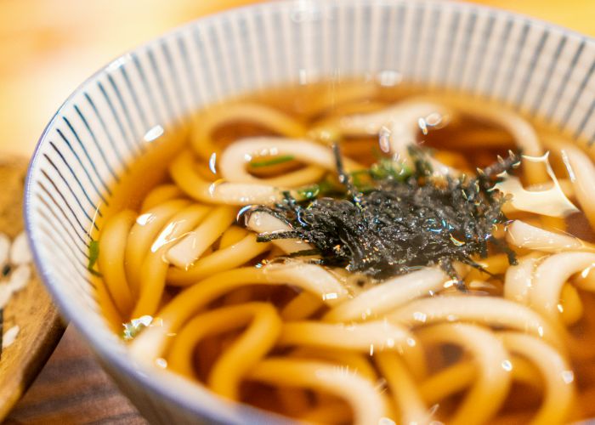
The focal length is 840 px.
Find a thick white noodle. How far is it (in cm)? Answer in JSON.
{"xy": [477, 315], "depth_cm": 18.8}
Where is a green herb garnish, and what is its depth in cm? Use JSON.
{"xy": [399, 219], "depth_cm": 20.1}
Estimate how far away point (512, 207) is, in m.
0.213
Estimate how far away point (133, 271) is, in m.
0.201
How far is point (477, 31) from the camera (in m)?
0.243
